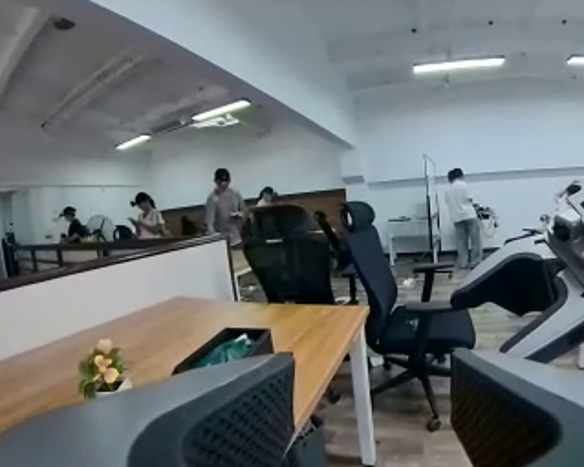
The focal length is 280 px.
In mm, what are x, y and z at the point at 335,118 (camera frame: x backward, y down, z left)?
(-3885, -1727, -599)

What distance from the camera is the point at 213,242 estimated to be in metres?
1.753

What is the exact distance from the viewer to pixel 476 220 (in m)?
3.206

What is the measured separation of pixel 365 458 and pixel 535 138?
16.607 ft

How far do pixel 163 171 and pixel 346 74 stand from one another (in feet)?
16.229

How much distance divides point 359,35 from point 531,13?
2468 mm

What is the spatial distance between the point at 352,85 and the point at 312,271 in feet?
13.947

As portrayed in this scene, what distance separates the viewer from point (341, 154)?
490.0 cm

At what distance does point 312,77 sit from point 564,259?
142.52 inches

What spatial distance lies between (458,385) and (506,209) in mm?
4975

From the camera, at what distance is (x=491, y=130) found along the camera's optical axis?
3.601 m

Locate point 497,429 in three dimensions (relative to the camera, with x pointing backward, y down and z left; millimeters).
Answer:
(-55, 58, -53)

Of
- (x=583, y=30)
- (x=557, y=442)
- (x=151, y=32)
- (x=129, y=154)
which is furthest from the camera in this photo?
(x=129, y=154)

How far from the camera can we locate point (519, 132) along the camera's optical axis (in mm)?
3374

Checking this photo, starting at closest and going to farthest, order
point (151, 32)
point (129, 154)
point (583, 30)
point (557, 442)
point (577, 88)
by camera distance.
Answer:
1. point (557, 442)
2. point (151, 32)
3. point (583, 30)
4. point (577, 88)
5. point (129, 154)

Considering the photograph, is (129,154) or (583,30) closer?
(583,30)

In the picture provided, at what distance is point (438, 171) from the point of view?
4134mm

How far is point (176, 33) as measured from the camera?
1.469 m

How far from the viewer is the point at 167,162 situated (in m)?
6.713

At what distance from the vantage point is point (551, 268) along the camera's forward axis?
0.568ft

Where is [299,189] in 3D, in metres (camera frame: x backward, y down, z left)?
(-5.384, -0.852, -0.127)

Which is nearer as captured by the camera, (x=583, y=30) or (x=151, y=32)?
(x=151, y=32)

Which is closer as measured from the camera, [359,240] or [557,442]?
[557,442]
